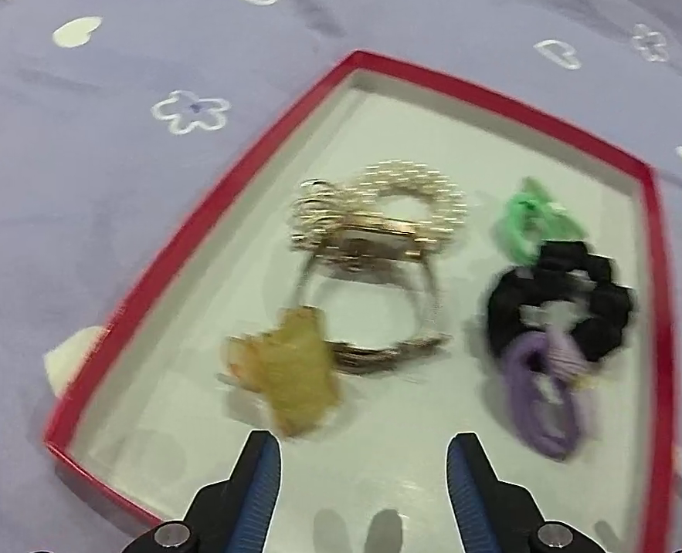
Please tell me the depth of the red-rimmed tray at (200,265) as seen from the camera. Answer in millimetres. 194 millimetres
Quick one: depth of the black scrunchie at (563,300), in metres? 0.189 metres
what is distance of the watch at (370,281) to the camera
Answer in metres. 0.207 metres
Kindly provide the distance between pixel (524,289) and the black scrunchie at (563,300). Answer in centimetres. 2.3 centimetres
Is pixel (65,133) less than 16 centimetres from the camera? No
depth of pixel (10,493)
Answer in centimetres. 12.5 centimetres
